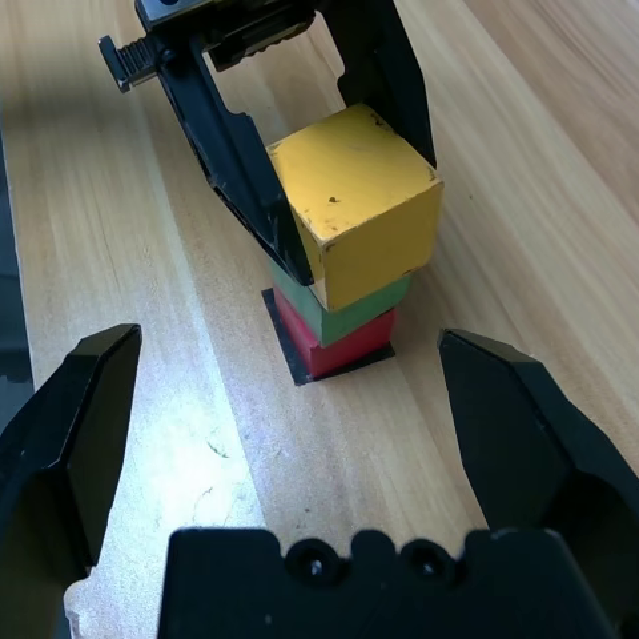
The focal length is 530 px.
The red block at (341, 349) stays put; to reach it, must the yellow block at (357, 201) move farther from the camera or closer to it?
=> farther
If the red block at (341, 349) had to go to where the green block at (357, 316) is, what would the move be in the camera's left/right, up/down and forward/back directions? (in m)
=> right by 0.002, then up by 0.014, then back by 0.025
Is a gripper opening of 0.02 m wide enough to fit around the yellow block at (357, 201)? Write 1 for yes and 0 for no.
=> 0
